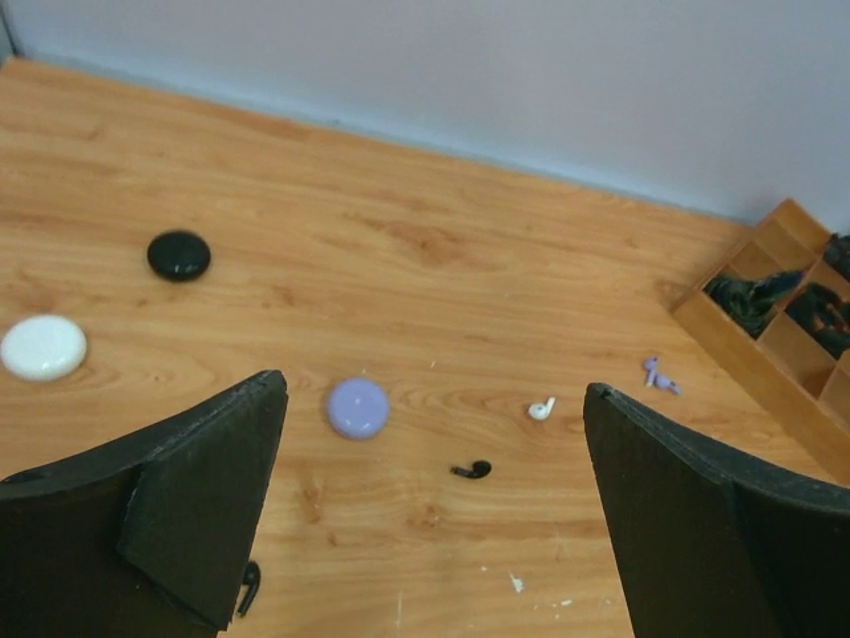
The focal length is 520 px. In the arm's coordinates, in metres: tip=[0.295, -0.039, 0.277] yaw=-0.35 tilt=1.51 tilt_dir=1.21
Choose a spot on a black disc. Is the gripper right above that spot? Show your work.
Black disc: pixel (179, 254)
Going straight down, the gripper lands at: (316, 567)
Offset right in the image ≈ -0.154 m
Offset up in the image ≈ 0.226 m
Image right, in the arm's axes = (cos(yaw), sin(yaw)) = (cos(-0.35), sin(-0.35)) = (0.939, -0.343)
Image up, in the arm's axes = (-sin(yaw), cos(yaw)) = (0.343, 0.939)
Move = offset right × image right + offset up × image up = -0.154 × (0.939, -0.343) + 0.226 × (0.343, 0.939) = (-0.067, 0.265) m
Goal = tip + move = (0.295, -0.039) + (-0.067, 0.265) = (0.228, 0.226) m
Distance to move = √((-0.067)² + 0.265²) = 0.273 m
Lined up (within 0.02 m)? 0.273 ≥ 0.02, so no
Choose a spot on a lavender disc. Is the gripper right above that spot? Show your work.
Lavender disc: pixel (356, 408)
Going straight down, the gripper lands at: (316, 567)
Offset right in the image ≈ 0.011 m
Offset up in the image ≈ 0.114 m
Image right, in the arm's axes = (cos(yaw), sin(yaw)) = (cos(-0.35), sin(-0.35)) = (0.939, -0.343)
Image up, in the arm's axes = (-sin(yaw), cos(yaw)) = (0.343, 0.939)
Move = offset right × image right + offset up × image up = 0.011 × (0.939, -0.343) + 0.114 × (0.343, 0.939) = (0.049, 0.103) m
Goal = tip + move = (0.295, -0.039) + (0.049, 0.103) = (0.344, 0.064) m
Distance to move = √(0.049² + 0.103²) = 0.114 m
Lined up (within 0.02 m)? 0.114 ≥ 0.02, so no
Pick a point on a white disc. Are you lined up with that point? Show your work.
White disc: pixel (43, 346)
Going straight down, the gripper lands at: (316, 567)
Offset right in the image ≈ -0.214 m
Offset up in the image ≈ 0.121 m
Image right, in the arm's axes = (cos(yaw), sin(yaw)) = (cos(-0.35), sin(-0.35)) = (0.939, -0.343)
Image up, in the arm's axes = (-sin(yaw), cos(yaw)) = (0.343, 0.939)
Move = offset right × image right + offset up × image up = -0.214 × (0.939, -0.343) + 0.121 × (0.343, 0.939) = (-0.159, 0.187) m
Goal = tip + move = (0.295, -0.039) + (-0.159, 0.187) = (0.136, 0.148) m
Distance to move = √((-0.159)² + 0.187²) = 0.245 m
Lined up (within 0.02 m)? 0.245 ≥ 0.02, so no
